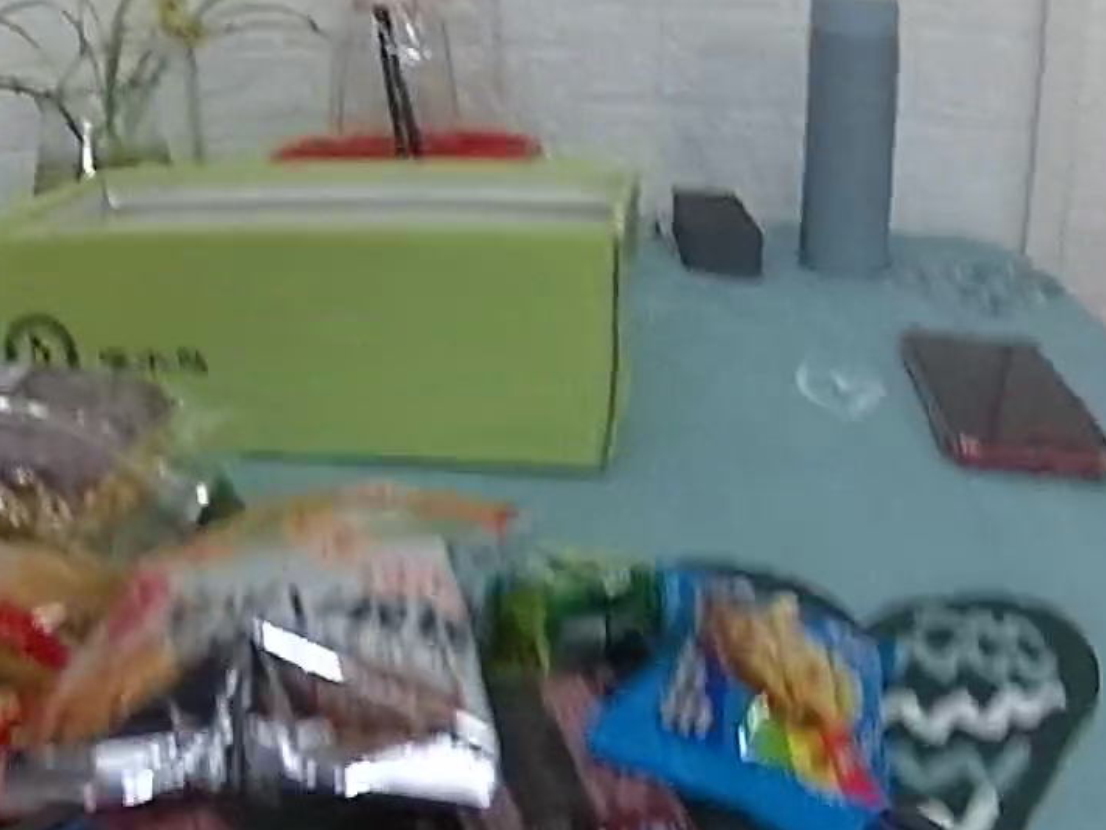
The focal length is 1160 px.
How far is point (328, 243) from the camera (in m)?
0.40
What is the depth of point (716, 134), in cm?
83.3
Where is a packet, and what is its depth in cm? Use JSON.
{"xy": [754, 711], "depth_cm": 24.5}
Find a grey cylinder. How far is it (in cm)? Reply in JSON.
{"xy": [848, 136], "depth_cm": 66.7}
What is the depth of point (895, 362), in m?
0.54
